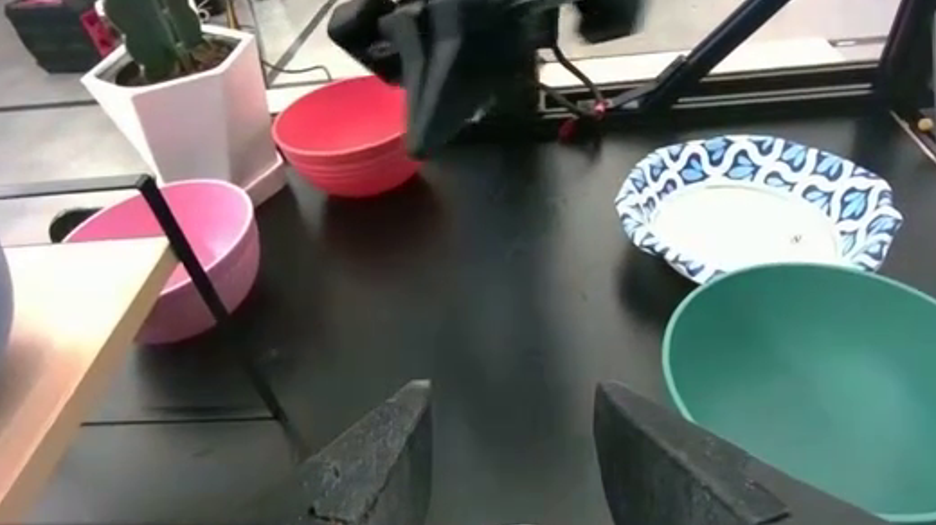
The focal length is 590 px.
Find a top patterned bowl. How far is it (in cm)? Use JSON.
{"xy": [735, 202], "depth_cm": 47.7}
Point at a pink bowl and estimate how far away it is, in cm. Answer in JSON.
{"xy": [211, 205], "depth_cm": 48.0}
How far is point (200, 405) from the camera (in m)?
0.404
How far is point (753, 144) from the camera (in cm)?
48.2
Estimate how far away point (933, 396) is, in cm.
28.7
